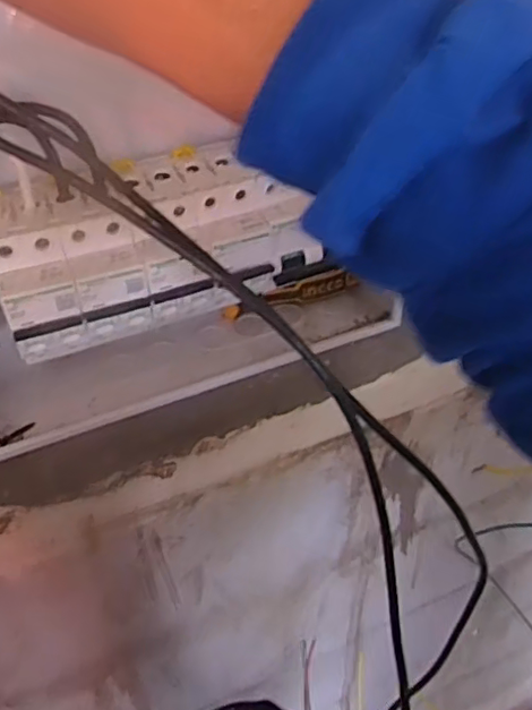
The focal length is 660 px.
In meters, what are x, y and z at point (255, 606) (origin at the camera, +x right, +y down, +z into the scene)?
(-0.011, 0.249, 0.659)

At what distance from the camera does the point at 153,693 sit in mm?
688

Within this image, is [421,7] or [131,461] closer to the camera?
[421,7]

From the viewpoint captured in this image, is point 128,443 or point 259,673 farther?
point 259,673

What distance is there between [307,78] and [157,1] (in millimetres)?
42

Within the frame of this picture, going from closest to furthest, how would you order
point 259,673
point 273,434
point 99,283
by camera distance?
point 99,283 < point 273,434 < point 259,673

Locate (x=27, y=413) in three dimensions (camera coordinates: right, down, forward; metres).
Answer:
(-0.149, 0.037, 0.412)

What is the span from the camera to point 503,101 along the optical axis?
0.525 ft

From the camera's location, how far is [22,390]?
42.7cm

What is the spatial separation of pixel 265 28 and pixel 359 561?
60.3 centimetres

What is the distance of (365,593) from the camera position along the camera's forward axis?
2.434ft

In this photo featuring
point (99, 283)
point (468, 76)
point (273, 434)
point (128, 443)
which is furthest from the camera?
point (273, 434)

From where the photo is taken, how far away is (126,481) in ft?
1.495

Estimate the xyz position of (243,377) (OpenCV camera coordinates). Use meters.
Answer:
(-0.015, 0.015, 0.435)

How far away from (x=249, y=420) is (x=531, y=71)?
33.3 cm

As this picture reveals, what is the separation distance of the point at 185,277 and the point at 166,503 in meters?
0.201

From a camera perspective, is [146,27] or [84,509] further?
[84,509]

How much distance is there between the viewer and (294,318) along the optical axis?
0.466m

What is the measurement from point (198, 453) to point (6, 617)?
205 mm

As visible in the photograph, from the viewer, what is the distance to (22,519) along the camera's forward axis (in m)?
0.436

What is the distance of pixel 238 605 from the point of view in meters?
0.641

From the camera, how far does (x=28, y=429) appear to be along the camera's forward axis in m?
0.404

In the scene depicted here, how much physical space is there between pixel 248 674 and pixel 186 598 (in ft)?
0.689
